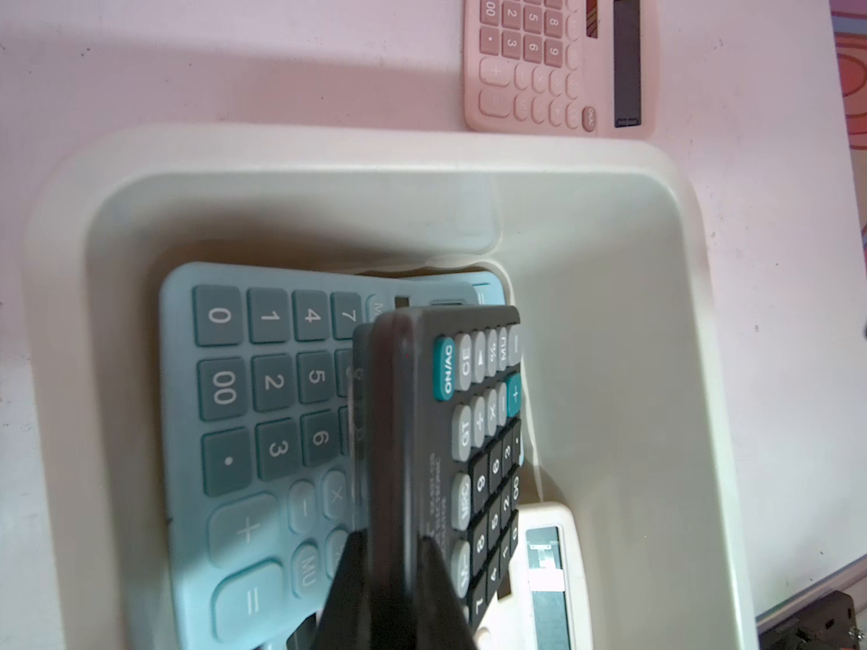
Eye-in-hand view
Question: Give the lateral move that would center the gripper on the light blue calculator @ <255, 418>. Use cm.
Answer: 4.3 cm to the left

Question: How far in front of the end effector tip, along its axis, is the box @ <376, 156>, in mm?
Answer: 54 mm

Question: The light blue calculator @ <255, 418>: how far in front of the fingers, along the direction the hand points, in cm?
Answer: 3.8 cm

